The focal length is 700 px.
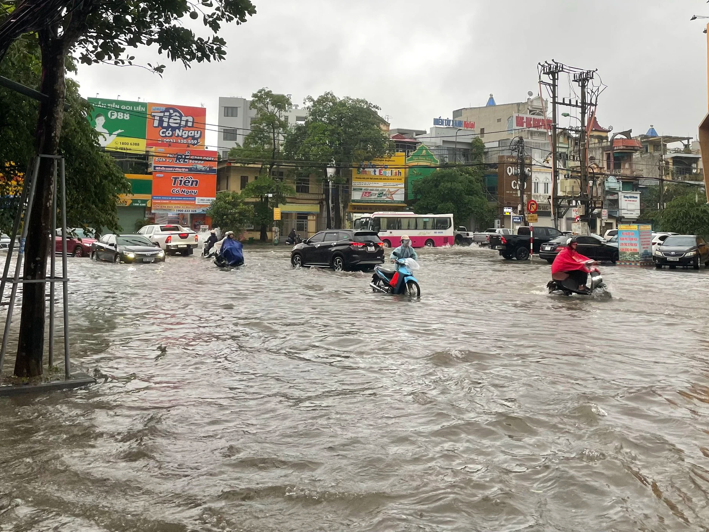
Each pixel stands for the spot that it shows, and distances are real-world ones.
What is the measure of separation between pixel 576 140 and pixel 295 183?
24.2m

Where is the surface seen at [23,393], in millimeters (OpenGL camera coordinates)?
(-3316, -1276, -7241)

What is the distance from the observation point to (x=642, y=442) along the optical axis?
562cm

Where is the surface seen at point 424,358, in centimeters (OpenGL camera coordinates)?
(92, -121, -912)

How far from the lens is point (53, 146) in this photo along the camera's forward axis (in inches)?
296

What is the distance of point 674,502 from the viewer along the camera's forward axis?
4.42 metres

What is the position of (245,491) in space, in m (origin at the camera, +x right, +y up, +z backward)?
(-0.72, -1.49, -4.68)

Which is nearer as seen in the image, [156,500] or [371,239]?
[156,500]

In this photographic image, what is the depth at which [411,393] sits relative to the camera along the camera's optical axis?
7.28 metres

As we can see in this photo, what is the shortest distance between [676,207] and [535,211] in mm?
20701

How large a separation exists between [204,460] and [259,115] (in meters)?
56.2

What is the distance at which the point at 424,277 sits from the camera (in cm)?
2379

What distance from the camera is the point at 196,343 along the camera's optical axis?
34.3 ft

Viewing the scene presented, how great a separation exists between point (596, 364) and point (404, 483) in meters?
4.83

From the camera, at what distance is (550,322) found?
12.6 m

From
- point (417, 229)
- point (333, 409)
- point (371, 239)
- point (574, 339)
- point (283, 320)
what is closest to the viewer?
point (333, 409)

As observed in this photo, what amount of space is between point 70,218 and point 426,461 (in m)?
9.44

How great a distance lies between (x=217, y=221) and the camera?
53295 mm

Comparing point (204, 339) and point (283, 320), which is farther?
point (283, 320)

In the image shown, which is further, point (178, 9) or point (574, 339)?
point (574, 339)

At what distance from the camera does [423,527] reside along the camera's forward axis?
4.10 m

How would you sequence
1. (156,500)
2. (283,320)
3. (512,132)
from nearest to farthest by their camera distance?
(156,500) < (283,320) < (512,132)

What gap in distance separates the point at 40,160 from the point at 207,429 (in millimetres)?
3405
